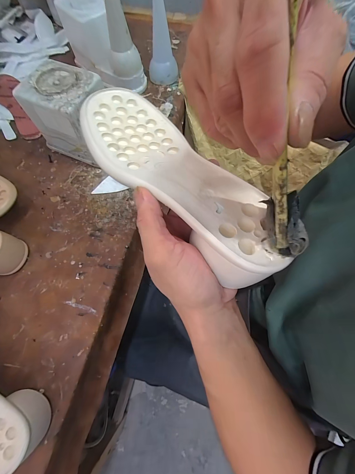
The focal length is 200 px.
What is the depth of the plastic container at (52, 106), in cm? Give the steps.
Endpoints: (47, 60), (96, 166)
Physical size: about 21.9 cm
Size in pixels = sqrt((96 - 47)^2 + (166 - 60)^2) = 117 px
Distance from the camera = focal length * physical size / size in pixels = 200 * 21.9 / 117 = 37.4 cm
